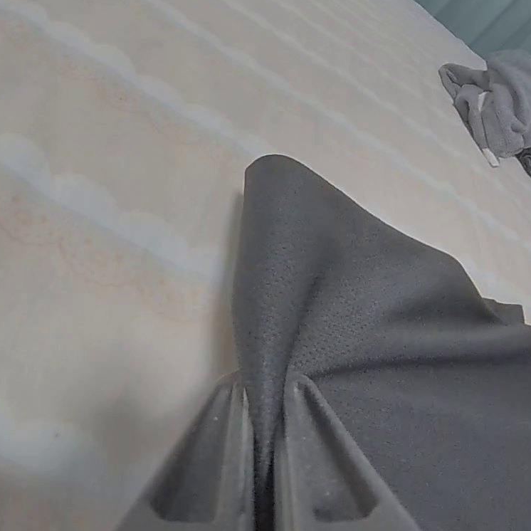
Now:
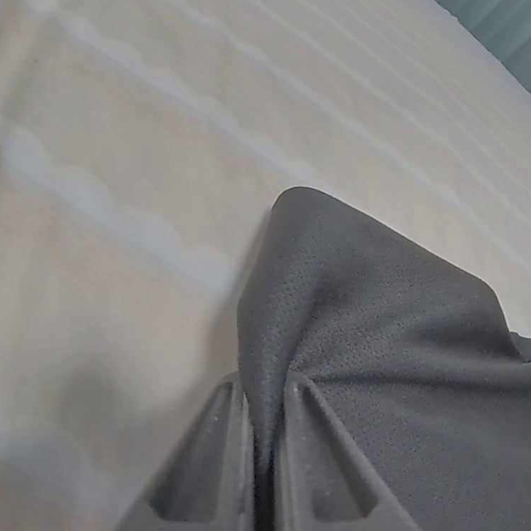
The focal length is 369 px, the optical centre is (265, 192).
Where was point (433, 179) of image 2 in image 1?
out of view
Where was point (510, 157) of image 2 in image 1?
[345, 28]
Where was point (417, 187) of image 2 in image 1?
out of view
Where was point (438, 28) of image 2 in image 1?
out of view
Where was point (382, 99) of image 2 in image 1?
out of view
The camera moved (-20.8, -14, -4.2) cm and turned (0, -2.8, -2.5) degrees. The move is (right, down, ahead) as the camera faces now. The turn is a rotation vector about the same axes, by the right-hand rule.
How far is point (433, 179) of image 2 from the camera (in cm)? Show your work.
Same point in image 1: out of view, so can't triangulate
Depth ≈ 26.9 cm
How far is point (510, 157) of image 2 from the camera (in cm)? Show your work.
Same point in image 1: (345, 28)
Lens distortion: too large to triangulate
Depth ≈ 44.0 cm
